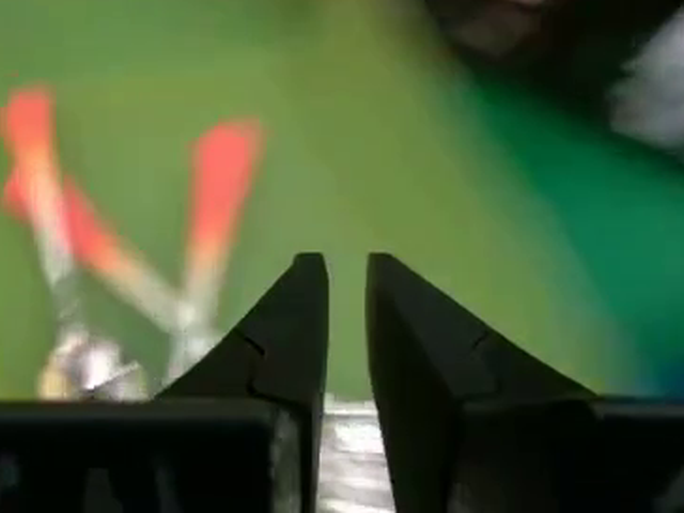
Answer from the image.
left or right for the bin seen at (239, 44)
left
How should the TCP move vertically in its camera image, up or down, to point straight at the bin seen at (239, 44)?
up
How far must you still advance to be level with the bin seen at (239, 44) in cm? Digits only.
21.5
